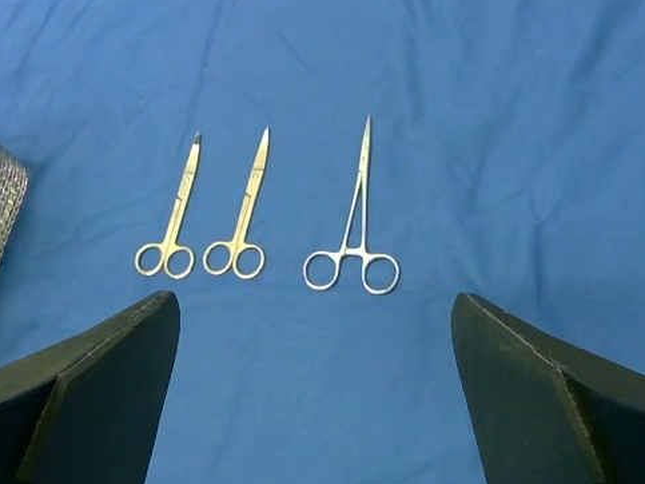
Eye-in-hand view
<question>Lateral offset, tool tip to the blue cloth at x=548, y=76?</question>
<answer>19.3cm right</answer>
<question>Does the end effector need a leftward or rightward shift to align with the instrument at x=361, y=190?</question>
<answer>Right</answer>
<question>From the fingertips, how far forward (along the gripper axis) is the blue cloth?</question>
<answer>~28.8cm</answer>
